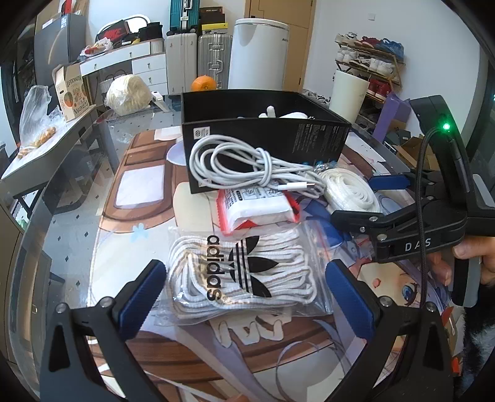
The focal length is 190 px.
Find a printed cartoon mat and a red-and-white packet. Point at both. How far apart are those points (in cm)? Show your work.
Printed cartoon mat: at (396, 278), depth ≈ 13.0 cm
Red-and-white packet: at (256, 210), depth ≈ 14.4 cm
Offset in the image plane ≈ 15.1 cm
Depth offset = 14.4 − 13.0 = 1.4 cm
Straight-line distance = √(offset in the image plane² + depth offset²) = √(15.1² + 1.4²) = 15.2 cm
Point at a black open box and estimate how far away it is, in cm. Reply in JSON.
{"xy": [266, 136], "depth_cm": 16.1}
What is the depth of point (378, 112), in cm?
119.9
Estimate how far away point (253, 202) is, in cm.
14.8
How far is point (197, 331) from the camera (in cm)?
10.0
